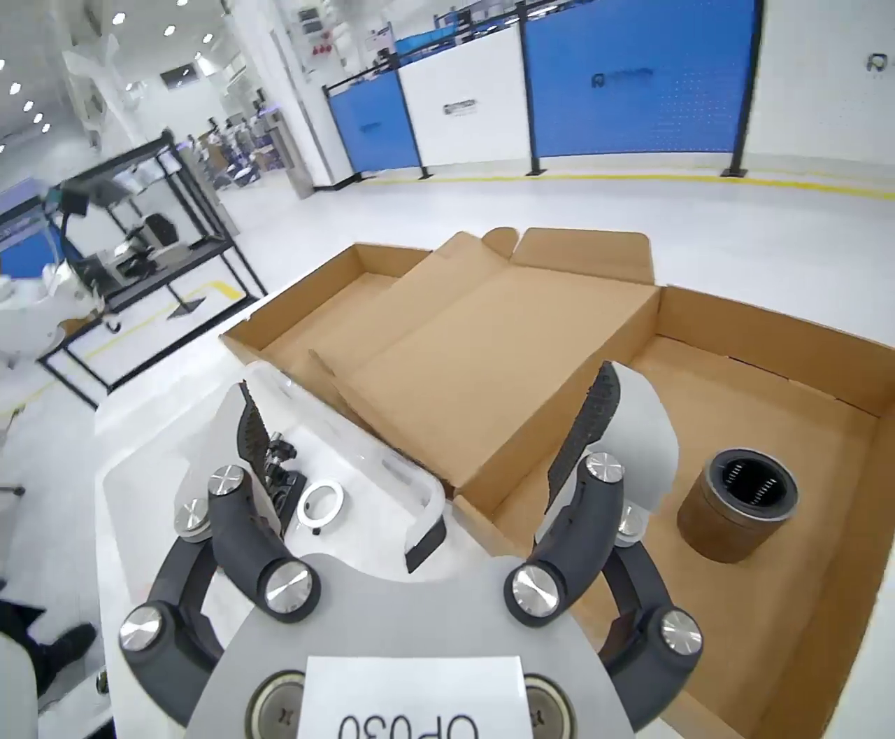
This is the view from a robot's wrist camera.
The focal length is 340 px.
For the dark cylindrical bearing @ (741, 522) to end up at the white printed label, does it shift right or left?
Left

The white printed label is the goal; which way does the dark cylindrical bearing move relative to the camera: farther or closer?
Closer

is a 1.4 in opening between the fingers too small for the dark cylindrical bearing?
Yes

